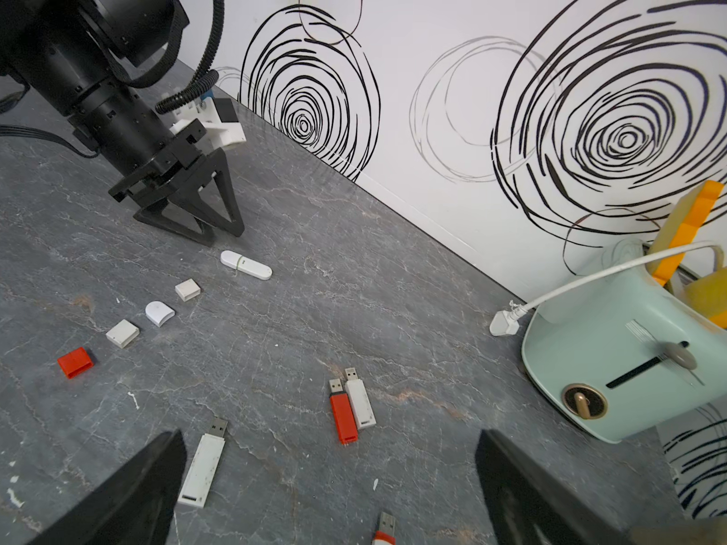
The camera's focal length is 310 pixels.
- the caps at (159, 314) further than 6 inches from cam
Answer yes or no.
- yes
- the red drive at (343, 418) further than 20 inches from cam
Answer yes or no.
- no
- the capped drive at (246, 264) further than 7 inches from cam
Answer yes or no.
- yes
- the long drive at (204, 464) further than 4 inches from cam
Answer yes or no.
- yes
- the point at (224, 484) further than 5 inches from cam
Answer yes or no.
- yes
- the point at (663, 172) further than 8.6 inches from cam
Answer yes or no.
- yes
